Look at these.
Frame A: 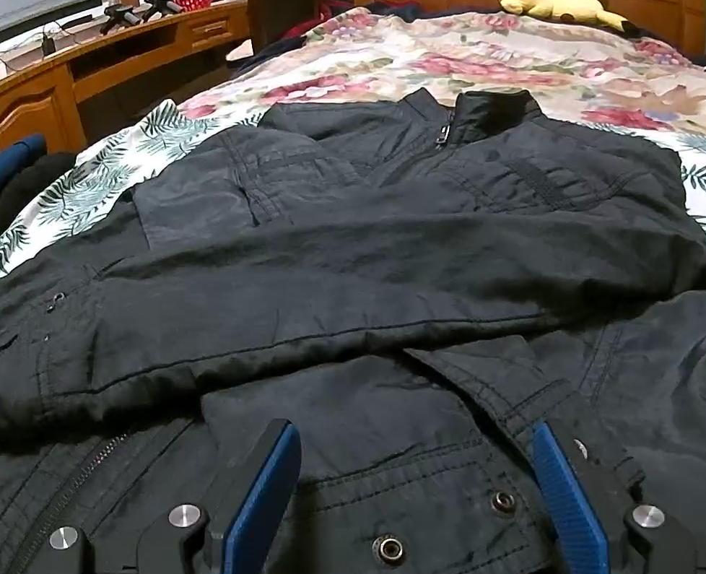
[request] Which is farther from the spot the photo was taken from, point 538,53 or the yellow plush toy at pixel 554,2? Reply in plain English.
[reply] I think the yellow plush toy at pixel 554,2.
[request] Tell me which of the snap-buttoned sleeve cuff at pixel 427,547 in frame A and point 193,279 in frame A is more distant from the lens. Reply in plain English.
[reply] The farther one is point 193,279 in frame A.
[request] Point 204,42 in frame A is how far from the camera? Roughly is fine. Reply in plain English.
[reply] About 1.47 m from the camera.
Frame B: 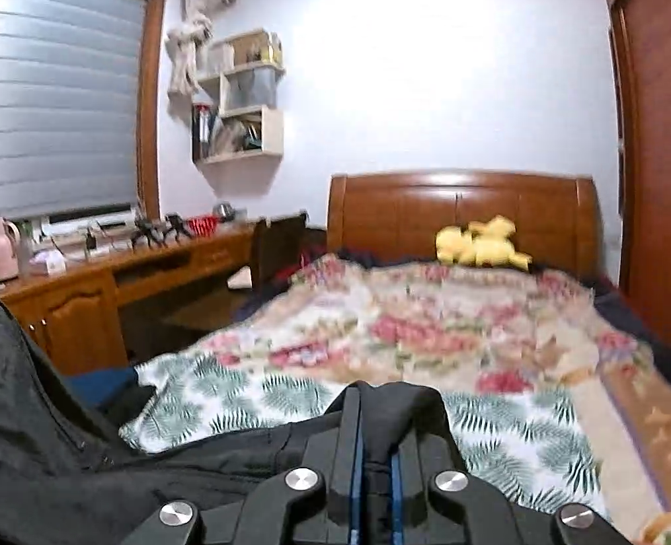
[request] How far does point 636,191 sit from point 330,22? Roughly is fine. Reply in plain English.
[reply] Approximately 1.84 m.
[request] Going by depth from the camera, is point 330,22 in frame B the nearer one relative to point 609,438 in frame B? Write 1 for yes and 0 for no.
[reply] 0
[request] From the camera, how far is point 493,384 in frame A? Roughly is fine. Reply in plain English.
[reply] Close to 0.15 m.
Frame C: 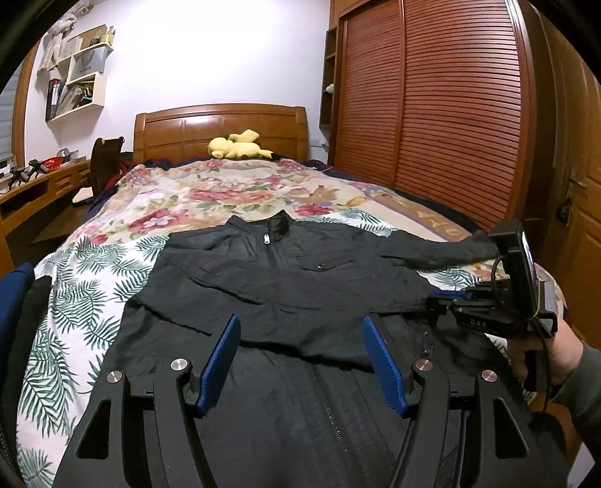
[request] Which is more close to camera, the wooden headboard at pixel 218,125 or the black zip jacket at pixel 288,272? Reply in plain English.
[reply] The black zip jacket, I think.
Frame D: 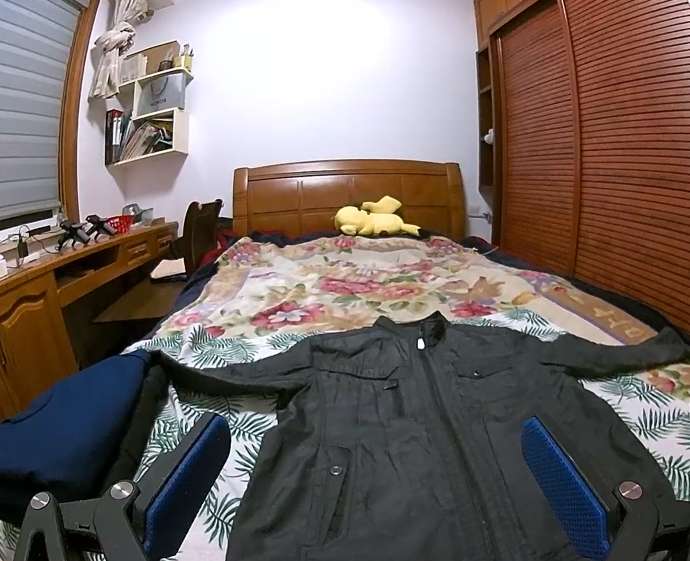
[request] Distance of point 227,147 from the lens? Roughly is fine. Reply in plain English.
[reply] Somewhere near 1.95 m.
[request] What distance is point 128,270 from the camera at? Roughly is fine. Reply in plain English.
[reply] 1.16 m or so.
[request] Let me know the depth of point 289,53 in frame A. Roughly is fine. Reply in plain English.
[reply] The depth is 1.16 m.
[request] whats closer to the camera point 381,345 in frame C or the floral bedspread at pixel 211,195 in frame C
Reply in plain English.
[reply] Point 381,345 in frame C, I think.
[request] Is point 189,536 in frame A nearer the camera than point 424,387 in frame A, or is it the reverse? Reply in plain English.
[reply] That would be point 189,536 in frame A.
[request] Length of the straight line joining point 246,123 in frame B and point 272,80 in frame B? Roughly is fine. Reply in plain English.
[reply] Around 0.29 m, point to point.
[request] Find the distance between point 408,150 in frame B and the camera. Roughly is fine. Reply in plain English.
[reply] It's 2.06 m away.
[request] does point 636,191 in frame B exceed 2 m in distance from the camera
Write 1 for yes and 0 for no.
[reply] 0
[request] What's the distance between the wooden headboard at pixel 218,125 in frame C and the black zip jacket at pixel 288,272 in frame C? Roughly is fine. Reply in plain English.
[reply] Roughly 1.63 m.
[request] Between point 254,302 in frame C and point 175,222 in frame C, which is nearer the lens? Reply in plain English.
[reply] Point 254,302 in frame C, by the look of it.
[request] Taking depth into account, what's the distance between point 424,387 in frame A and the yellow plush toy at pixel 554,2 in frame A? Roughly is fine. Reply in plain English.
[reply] Around 1.55 m.
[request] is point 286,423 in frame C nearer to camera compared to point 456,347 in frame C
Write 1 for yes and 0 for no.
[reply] 1
